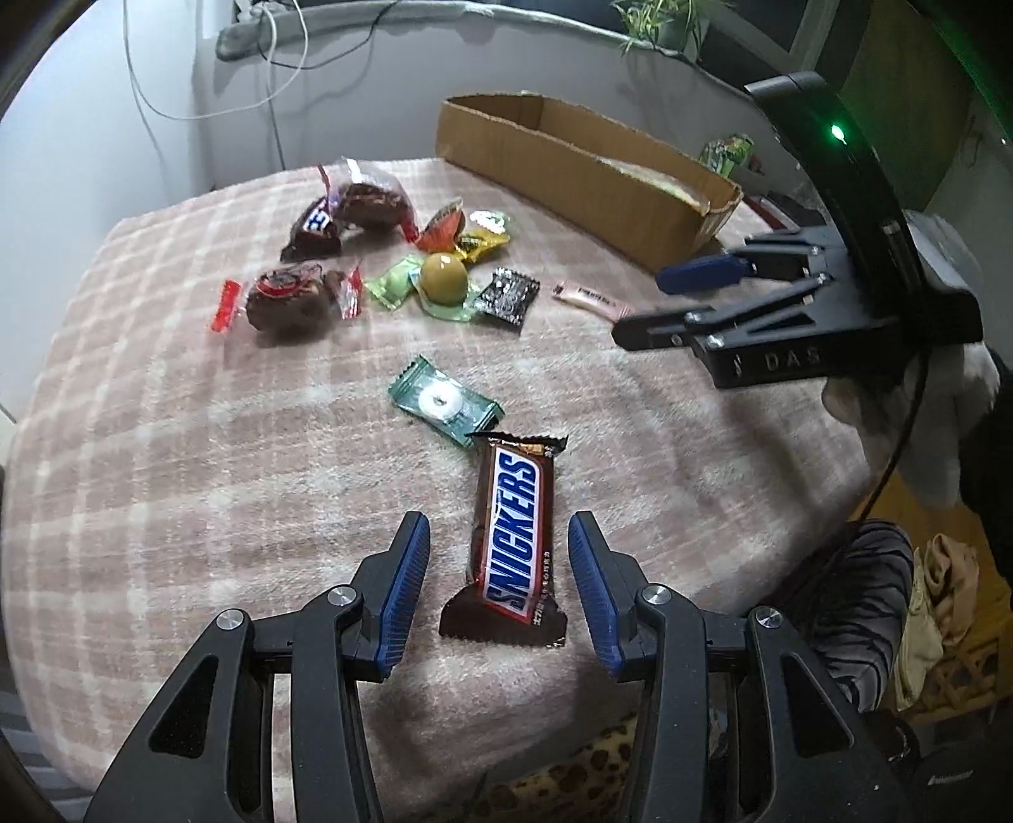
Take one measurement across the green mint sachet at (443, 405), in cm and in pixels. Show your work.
Real size ≈ 2.3 cm
Opposite edges: (430, 426), (459, 381)
Size in pixels = √((459 - 430)² + (426 - 381)²) = 54 px
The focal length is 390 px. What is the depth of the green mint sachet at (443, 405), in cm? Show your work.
Distance from the camera = focal length · real size / size in pixels = 390 · 2.3 / 54 = 16.6 cm
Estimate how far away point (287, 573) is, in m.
0.114
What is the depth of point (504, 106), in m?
0.314
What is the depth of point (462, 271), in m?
0.194
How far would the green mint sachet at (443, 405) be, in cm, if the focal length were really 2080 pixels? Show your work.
Distance from the camera = focal length · real size / size in pixels = 2080 · 2.3 / 54 = 88.6 cm
